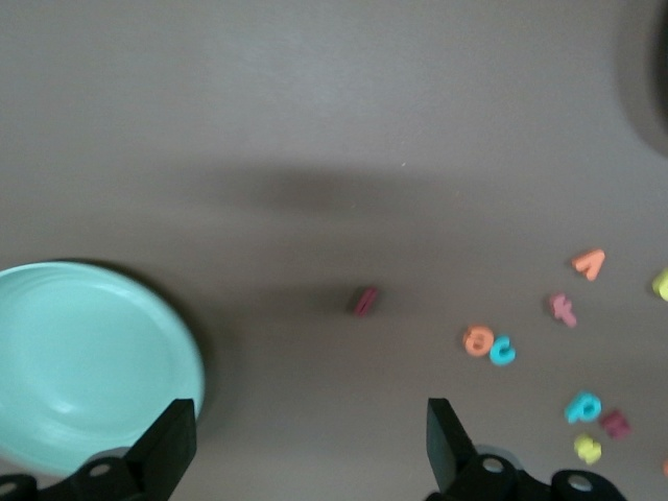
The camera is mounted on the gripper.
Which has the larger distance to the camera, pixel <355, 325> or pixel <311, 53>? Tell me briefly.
Pixel <355, 325> is farther.

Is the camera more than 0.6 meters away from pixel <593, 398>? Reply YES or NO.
NO

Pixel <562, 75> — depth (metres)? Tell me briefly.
Looks like 0.298 meters.

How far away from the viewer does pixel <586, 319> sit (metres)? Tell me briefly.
It's 0.361 meters away.

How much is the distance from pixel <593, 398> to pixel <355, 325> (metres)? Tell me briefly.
That's roughly 0.243 meters.

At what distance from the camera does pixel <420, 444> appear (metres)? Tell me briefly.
It's about 0.392 meters away.

